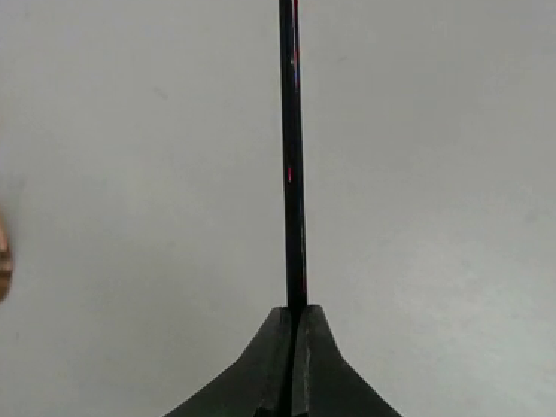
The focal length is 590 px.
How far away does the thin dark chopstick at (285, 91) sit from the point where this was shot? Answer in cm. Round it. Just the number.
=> 31
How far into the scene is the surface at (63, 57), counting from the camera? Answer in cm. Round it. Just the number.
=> 33
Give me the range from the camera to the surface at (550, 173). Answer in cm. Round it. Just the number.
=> 29
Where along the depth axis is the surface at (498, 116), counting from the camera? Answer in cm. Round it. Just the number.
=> 30
